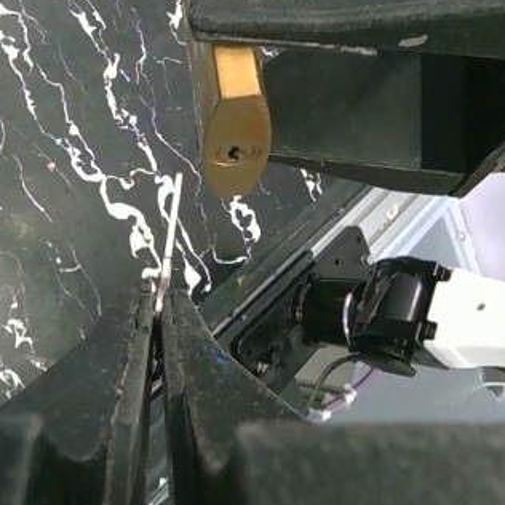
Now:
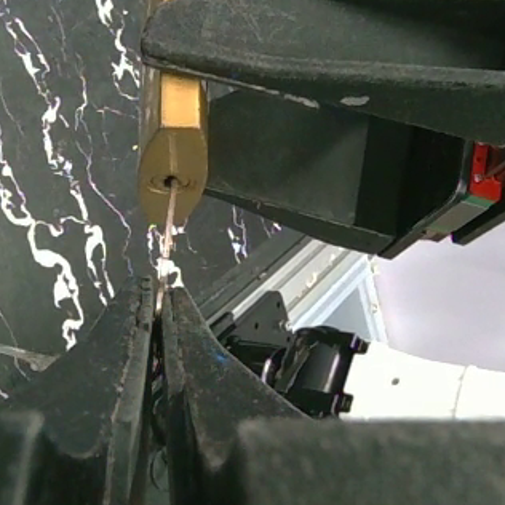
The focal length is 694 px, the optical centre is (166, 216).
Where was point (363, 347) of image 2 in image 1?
[446, 275]
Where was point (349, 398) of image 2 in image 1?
[433, 325]
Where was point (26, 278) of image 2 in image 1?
[102, 232]
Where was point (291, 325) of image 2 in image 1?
[374, 258]
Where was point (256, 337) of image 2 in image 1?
[337, 273]
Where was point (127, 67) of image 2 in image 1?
[183, 15]
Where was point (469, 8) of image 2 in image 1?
moved
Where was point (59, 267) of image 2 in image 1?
[133, 219]
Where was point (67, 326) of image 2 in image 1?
[147, 275]
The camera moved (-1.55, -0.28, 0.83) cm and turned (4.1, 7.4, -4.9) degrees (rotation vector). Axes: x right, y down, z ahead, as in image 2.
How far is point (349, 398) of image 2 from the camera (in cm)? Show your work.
In image 1: (433, 325)
Lens distortion: small
Without the rotation = (433, 325) rotated by (-4.1, -7.4, 4.9) degrees = (326, 389)
Disparity in x = 326 - 349 = -23 px
Pixels from centre = 326 - 166 = 160 px
Depth = (focal length * move right - pixels from centre * move ahead) / disparity = (694 * (-1.55) - 160 * 0.83) / (-23) = (-1075.7 - 132.8) / (-23) = -1208.5 / (-23) = 52.5 cm
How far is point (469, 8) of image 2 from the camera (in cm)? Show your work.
In image 1: it moved, so can't triangulate
Depth ≈ 14.0 cm
